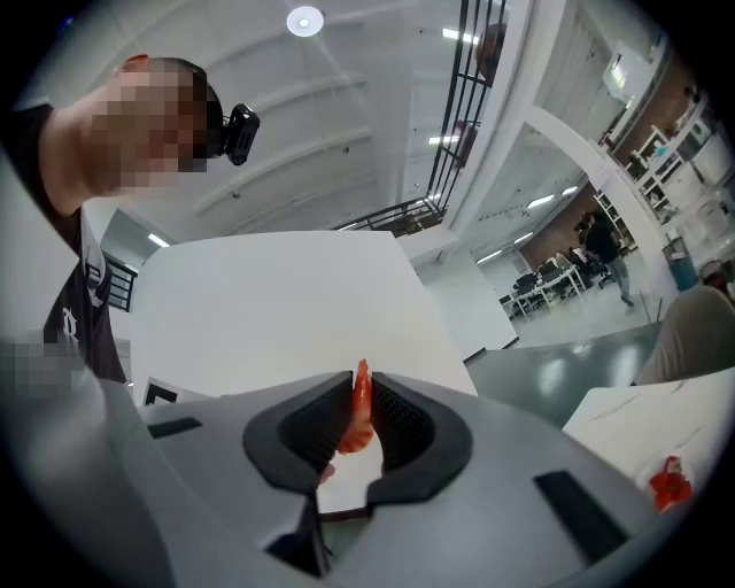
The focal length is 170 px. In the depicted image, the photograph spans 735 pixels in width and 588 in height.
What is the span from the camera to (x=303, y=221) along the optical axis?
5.652 metres

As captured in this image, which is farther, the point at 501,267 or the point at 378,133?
the point at 501,267

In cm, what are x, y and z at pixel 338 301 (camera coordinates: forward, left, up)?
(120.2, 19.6, -7.1)

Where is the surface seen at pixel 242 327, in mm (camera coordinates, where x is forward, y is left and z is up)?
(1089, 892, -265)

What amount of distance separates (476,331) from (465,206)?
9.297 ft

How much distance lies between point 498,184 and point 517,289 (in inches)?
203.78

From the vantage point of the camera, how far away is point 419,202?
4.132 m

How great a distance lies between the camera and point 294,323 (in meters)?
1.125

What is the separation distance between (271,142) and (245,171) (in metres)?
0.995

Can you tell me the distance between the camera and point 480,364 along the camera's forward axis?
2835mm

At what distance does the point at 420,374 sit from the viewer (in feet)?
3.349

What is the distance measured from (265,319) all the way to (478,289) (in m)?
4.656

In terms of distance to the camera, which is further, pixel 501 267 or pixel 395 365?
pixel 501 267

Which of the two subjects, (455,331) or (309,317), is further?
(455,331)

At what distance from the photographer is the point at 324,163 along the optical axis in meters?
4.214

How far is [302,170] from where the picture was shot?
4124 millimetres

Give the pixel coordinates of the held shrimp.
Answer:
(357, 416)

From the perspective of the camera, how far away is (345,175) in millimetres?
4807
